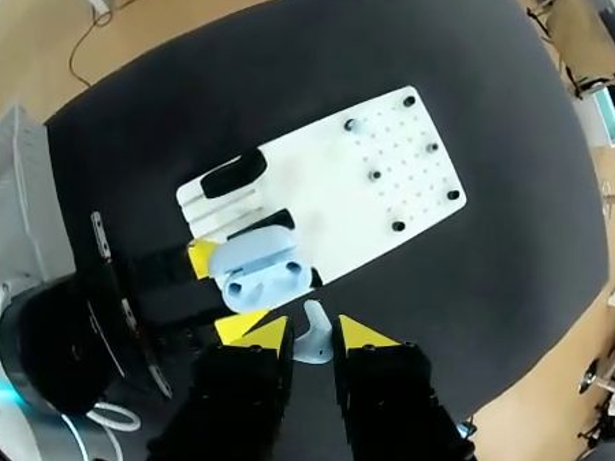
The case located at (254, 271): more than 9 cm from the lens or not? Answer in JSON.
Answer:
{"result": true}
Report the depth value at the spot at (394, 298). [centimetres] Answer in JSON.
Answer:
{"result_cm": 31.6}
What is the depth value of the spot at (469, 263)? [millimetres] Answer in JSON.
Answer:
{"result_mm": 322}
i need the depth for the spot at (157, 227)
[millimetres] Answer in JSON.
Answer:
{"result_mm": 292}
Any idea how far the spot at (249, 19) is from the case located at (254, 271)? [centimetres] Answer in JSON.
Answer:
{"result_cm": 31.6}
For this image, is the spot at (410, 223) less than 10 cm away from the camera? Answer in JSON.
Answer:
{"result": false}
